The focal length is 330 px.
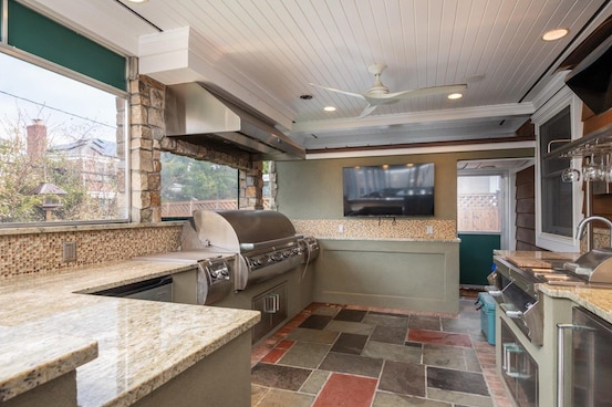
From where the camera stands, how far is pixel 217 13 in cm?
226

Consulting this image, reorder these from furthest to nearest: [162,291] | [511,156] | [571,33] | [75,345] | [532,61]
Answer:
[511,156], [532,61], [571,33], [162,291], [75,345]

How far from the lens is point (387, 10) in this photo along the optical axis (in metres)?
2.17

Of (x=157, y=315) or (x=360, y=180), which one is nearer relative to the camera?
(x=157, y=315)

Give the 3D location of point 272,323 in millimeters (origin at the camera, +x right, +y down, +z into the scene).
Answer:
(-338, 1250, 3452)

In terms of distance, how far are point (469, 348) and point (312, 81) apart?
9.79 ft

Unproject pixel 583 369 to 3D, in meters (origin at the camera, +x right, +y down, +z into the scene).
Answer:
(1.18, 0.71, 1.35)

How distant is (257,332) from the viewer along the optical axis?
3139 mm

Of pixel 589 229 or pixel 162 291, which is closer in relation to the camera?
pixel 162 291

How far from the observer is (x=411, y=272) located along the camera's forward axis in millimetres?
4228

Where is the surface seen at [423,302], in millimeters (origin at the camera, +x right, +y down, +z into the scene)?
(1504, 1265, 4159)

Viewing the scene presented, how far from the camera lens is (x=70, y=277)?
72.4 inches

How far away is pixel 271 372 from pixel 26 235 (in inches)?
75.3

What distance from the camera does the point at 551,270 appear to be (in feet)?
6.24

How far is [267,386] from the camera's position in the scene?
2478 millimetres

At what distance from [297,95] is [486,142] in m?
2.40

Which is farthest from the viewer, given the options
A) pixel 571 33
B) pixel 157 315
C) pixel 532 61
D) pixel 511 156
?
pixel 511 156

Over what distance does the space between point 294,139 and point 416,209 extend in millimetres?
2306

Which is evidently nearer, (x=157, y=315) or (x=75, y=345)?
(x=75, y=345)

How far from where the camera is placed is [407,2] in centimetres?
209

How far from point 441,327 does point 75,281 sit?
3416 mm

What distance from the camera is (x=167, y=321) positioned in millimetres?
1069

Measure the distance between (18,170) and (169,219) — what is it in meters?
1.20
